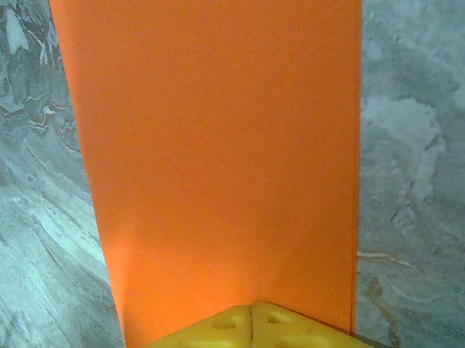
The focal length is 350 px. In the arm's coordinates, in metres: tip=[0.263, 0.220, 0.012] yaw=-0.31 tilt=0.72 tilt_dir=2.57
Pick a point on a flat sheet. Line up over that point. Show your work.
Flat sheet: at (222, 136)
Where the gripper would land: (256, 318)
Gap right in the image ≈ -0.007 m
Gap up in the image ≈ 0.049 m
Image right, in the arm's axes = (cos(yaw), sin(yaw)) = (cos(-0.31), sin(-0.31)) = (0.952, -0.305)
Image up, in the arm's axes = (-sin(yaw), cos(yaw)) = (0.305, 0.952)
Move = gap right · image right + gap up · image up = -0.007 · (0.952, -0.305) + 0.049 · (0.305, 0.952) = (0.008, 0.049) m
Goal = tip + move = (0.263, 0.220) + (0.008, 0.049) = (0.271, 0.269) m
Distance to move = √(0.008² + 0.049²) = 0.050 m
Lined up before moving (within 0.02 m)? 0.050 ≥ 0.02, so no
